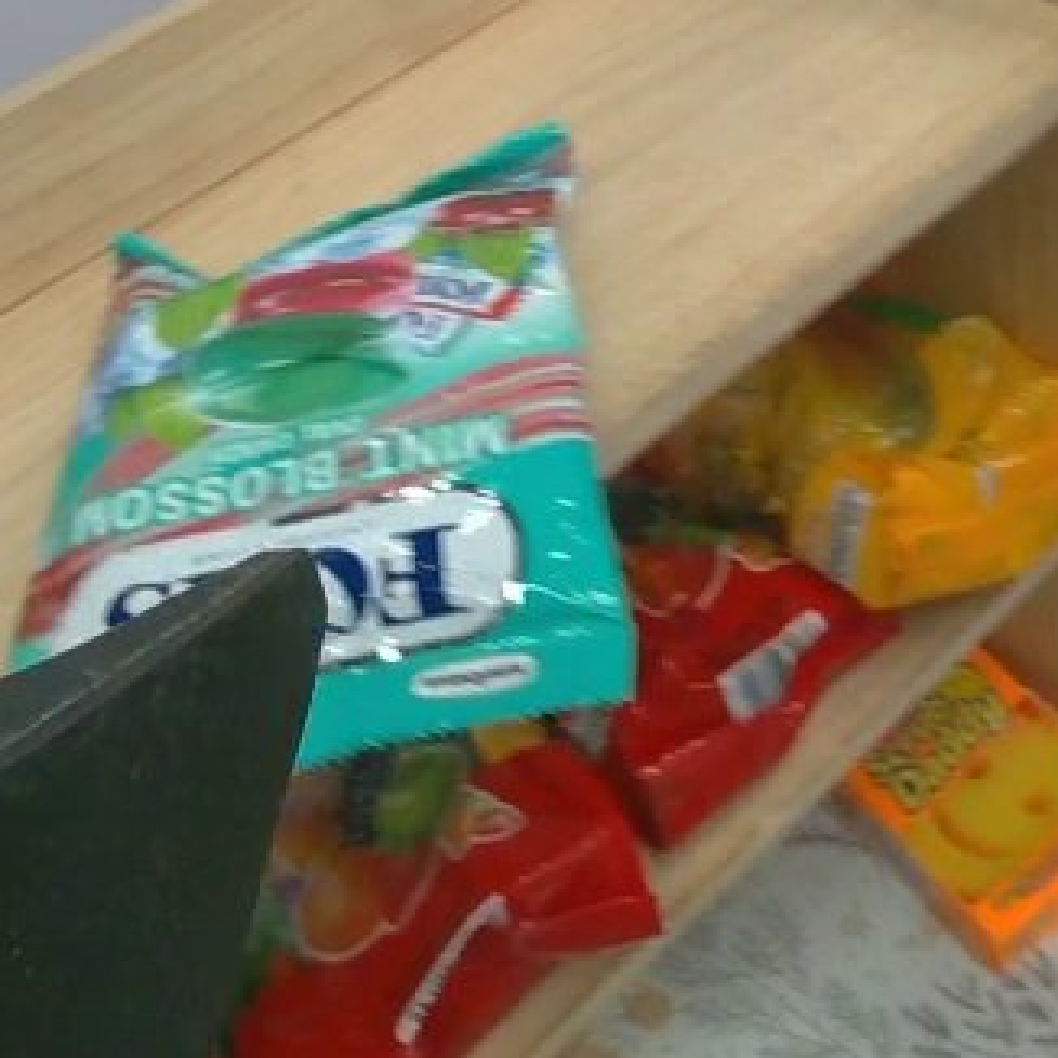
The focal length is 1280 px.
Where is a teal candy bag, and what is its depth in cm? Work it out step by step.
Position in the image: (355, 400)
Opposite edges: (57, 495), (588, 425)
Size in pixels = √((588 − 57)² + (495 − 425)²) = 536 px
Actual size ≈ 12.0 cm
Depth = focal length × actual size ÷ size in pixels = 1280 × 12.0 ÷ 536 = 28.7 cm
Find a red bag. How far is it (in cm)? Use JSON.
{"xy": [426, 884], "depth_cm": 38.4}
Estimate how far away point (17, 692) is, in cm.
9.8
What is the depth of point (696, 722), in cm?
41.9
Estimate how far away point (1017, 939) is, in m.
0.584
